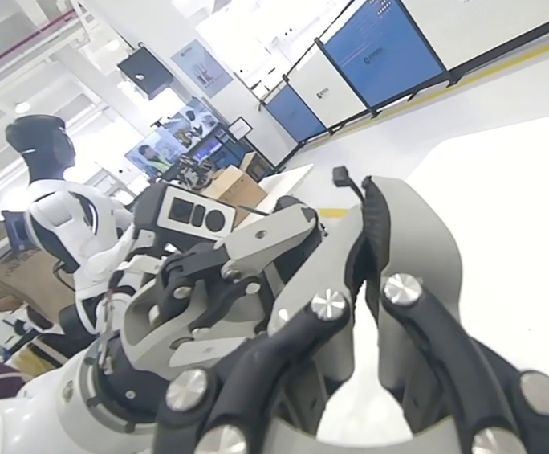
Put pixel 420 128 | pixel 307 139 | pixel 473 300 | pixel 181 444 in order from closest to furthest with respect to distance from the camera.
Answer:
1. pixel 181 444
2. pixel 473 300
3. pixel 420 128
4. pixel 307 139

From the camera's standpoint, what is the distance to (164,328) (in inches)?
7.94

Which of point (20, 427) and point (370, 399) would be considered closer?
point (20, 427)

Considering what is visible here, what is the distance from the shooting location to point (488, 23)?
2.15m

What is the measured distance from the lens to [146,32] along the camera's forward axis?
4.64 m

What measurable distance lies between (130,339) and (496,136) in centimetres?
52.2

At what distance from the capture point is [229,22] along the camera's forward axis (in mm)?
6104

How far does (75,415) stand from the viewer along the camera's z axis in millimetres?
240

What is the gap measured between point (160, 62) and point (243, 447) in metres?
5.25

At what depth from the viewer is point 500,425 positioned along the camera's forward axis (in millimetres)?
57

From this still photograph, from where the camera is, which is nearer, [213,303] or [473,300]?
[213,303]

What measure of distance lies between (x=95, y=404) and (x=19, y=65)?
7.63m

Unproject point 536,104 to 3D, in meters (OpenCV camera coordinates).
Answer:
(1.347, -0.637, 1.539)

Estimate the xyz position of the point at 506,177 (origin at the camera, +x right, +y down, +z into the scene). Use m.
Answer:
(0.295, -0.062, 0.393)

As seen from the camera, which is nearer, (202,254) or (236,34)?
(202,254)

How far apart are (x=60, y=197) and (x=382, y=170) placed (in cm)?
184.3

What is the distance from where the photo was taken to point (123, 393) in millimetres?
230

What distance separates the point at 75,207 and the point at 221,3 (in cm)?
600.5

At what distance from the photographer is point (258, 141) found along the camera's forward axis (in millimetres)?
5039

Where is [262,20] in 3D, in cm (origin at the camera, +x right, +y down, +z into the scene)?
(-8.9, -343.3, 607.0)

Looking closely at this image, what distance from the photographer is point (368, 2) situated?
2810 millimetres

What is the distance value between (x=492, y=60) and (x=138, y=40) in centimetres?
398.5

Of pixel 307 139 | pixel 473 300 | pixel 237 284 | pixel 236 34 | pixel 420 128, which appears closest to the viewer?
pixel 237 284
